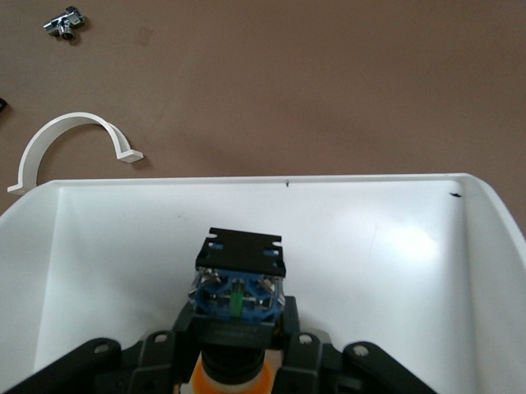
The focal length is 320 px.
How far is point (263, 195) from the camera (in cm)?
18.4
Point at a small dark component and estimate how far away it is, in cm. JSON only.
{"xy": [61, 26], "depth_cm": 49.3}
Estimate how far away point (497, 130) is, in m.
0.372
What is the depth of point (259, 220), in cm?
18.5
